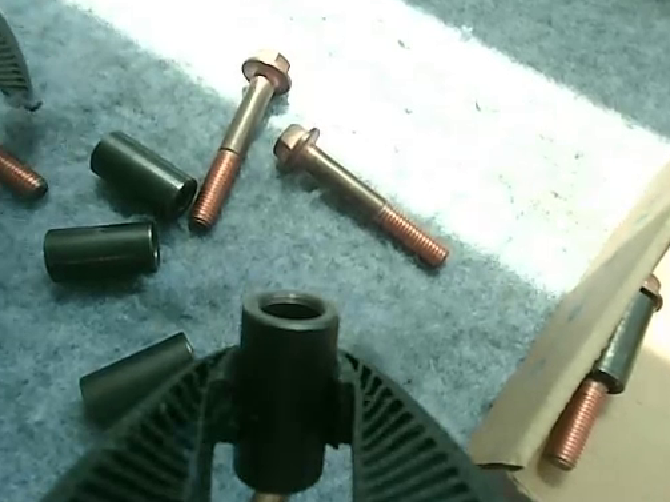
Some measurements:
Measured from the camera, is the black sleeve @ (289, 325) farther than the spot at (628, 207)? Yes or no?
No.
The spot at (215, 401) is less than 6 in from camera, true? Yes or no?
Yes.
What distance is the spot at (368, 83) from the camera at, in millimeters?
251 mm.
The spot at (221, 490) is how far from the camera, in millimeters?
183 mm.
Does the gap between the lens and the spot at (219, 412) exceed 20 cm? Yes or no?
No.
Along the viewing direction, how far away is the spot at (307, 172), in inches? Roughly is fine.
9 in.
